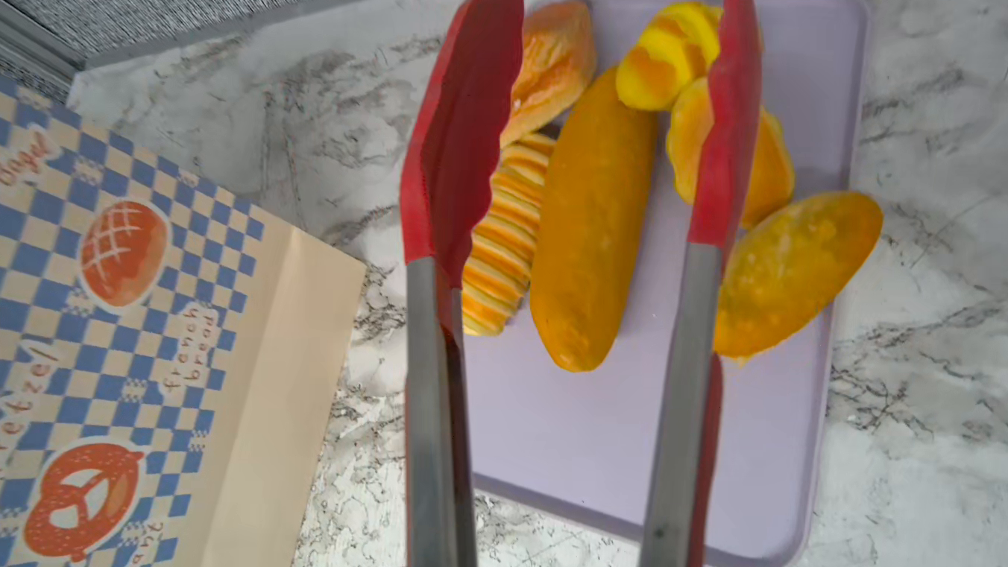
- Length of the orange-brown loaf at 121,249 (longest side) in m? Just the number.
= 0.050
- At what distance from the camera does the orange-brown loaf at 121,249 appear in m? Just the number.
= 0.254
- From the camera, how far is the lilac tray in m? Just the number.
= 0.346
